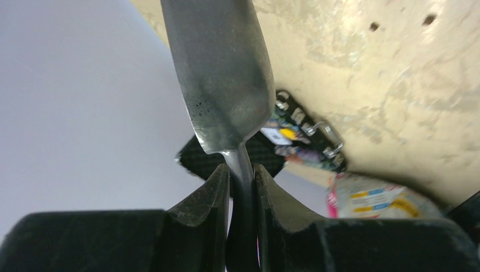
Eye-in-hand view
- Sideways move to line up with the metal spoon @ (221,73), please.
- Should be 0.7 cm to the left.
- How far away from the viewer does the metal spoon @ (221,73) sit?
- Its depth is about 9.8 cm.
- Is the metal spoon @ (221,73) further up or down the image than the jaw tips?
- In the image, the metal spoon @ (221,73) appears further up.
